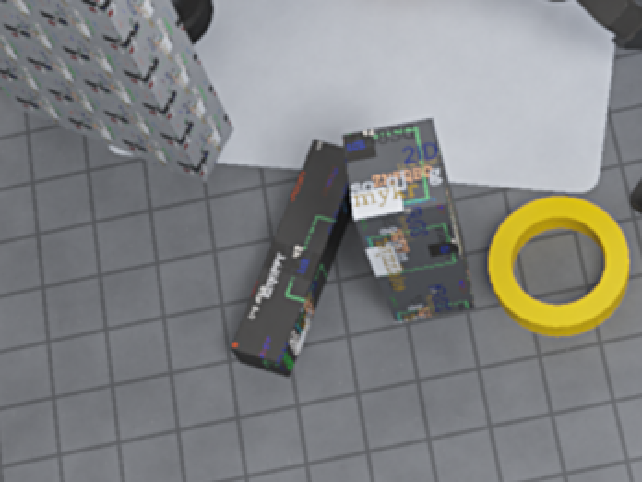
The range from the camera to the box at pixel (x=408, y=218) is 123 centimeters.
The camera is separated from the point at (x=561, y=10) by 149 centimeters.
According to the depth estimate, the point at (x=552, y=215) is 140 centimeters from the camera.
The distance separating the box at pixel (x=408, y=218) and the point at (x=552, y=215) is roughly 21 centimeters.
